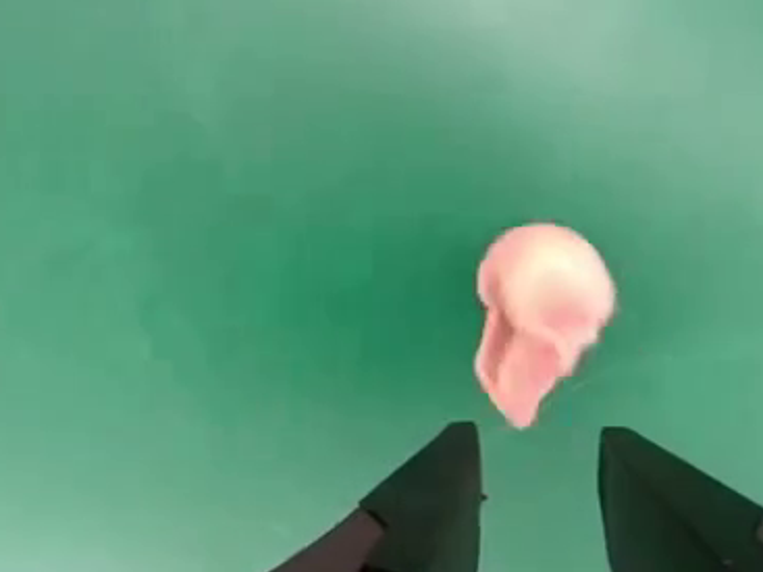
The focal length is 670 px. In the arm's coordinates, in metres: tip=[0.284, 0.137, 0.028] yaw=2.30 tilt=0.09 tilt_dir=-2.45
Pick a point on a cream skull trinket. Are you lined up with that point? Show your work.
Cream skull trinket: pixel (539, 319)
Going straight down, the gripper lands at: (537, 410)
Error right in the image ≈ 0.000 m
Error up in the image ≈ 0.018 m
Image right, in the arm's axes = (cos(yaw), sin(yaw)) = (cos(2.30), sin(2.30)) = (-0.666, 0.746)
Image up, in the arm's axes = (-sin(yaw), cos(yaw)) = (-0.746, -0.666)
Move = error right * image right + error up * image up = 0.000 * (-0.666, 0.746) + 0.018 * (-0.746, -0.666) = (-0.013, -0.012) m
Goal = tip + move = (0.284, 0.137) + (-0.013, -0.012) = (0.271, 0.125) m
Length of the move = sqrt((-0.013)^2 + (-0.012)^2) = 0.018 m
Lined up (within 0.02 m)? 0.018 < 0.02, so yes
